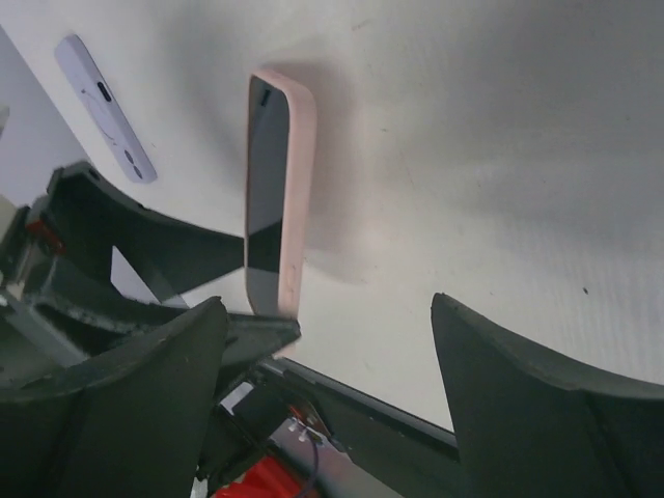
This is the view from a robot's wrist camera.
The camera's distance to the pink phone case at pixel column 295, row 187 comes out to 17.9 centimeters.
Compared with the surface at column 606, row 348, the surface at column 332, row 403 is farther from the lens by 27.3 centimeters.
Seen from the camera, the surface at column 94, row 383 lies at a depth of 7.2 centimeters.
